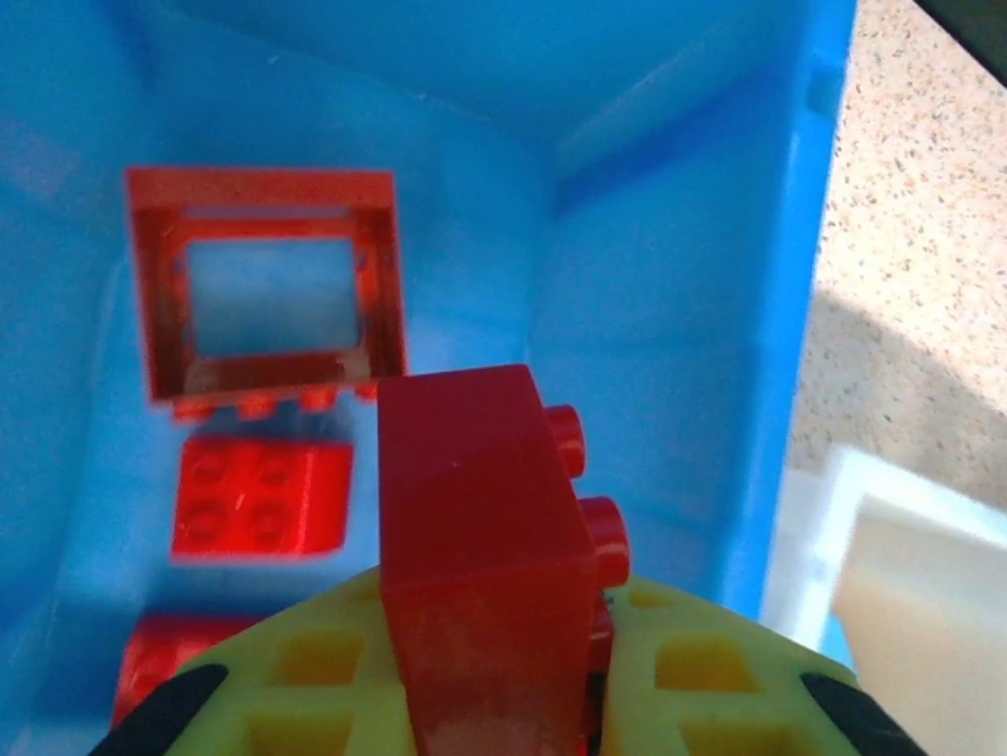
Jaw opening for the red lego @ (257, 496)? Give it in cm. Roughly is fine. Tell me briefly. Answer: Just about 3 cm.
Calculate the distance from the red lego @ (257, 496) to the blue bin @ (609, 166). Give it in cm. Roughly is fine. Tell me briefly. Answer: Around 14 cm.
If I'm looking through this camera, how far away is the blue bin @ (609, 166)? Give it in cm. Roughly is fine. Tell me briefly. Answer: Close to 18 cm.
